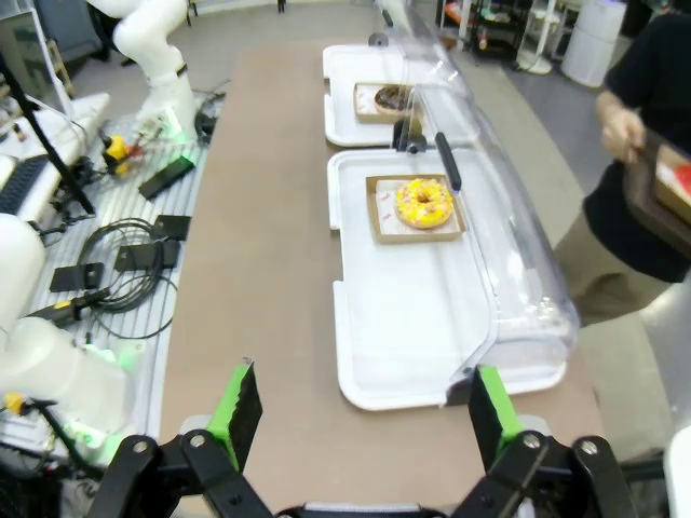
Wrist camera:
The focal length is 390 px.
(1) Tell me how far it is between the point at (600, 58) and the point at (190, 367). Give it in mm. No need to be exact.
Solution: Approximately 3595 mm.
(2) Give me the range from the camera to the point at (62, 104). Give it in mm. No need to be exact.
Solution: Approximately 813 mm.
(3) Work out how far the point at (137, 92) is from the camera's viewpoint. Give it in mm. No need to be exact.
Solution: Approximately 2566 mm.
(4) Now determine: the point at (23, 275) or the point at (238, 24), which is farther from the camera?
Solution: The point at (238, 24).
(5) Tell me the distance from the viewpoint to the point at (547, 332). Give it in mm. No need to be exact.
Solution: Approximately 343 mm.
